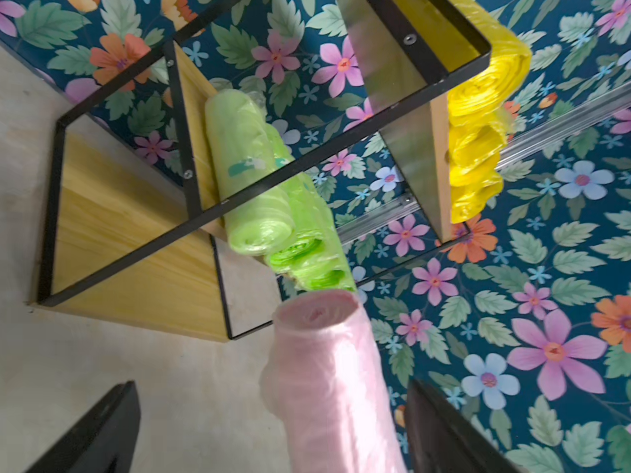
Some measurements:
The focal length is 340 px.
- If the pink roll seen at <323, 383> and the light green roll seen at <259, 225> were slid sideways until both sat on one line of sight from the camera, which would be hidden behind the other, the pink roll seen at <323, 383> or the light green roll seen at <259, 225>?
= the light green roll
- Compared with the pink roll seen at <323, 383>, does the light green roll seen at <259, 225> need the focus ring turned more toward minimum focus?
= no
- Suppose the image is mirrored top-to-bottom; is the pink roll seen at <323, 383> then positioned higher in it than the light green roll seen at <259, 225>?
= yes
